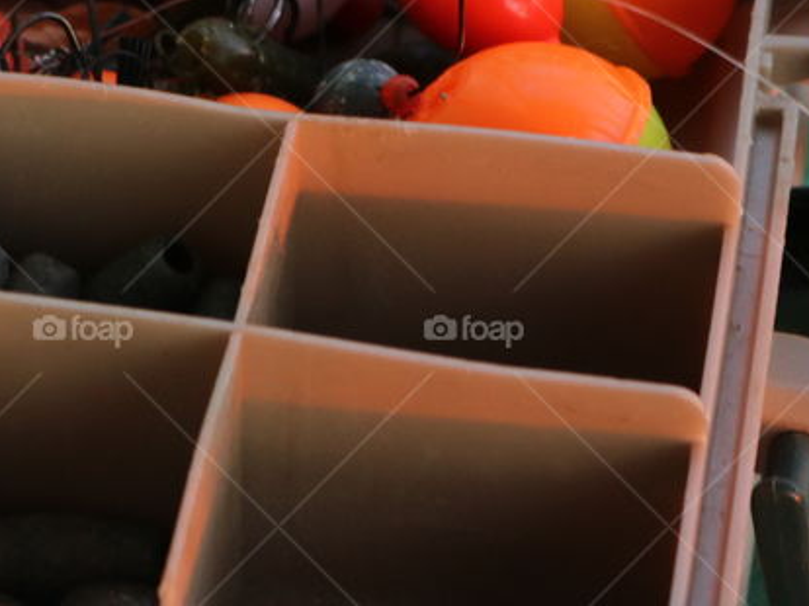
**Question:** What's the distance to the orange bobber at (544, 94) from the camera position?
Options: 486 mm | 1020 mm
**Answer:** 486 mm

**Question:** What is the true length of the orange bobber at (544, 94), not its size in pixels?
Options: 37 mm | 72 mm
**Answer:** 37 mm

